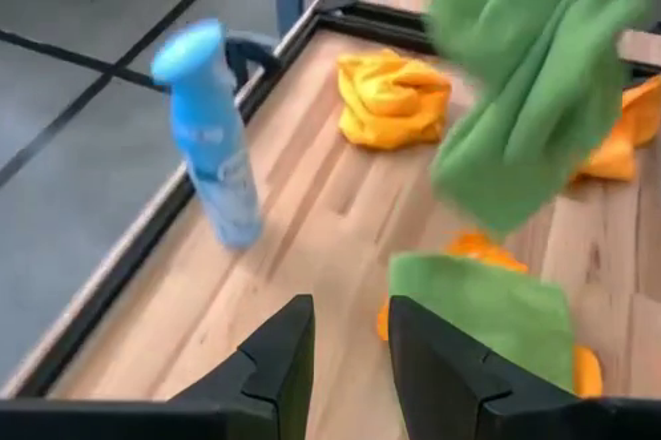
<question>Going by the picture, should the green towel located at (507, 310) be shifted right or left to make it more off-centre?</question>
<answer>right</answer>
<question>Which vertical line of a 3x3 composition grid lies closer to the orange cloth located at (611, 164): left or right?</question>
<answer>right</answer>
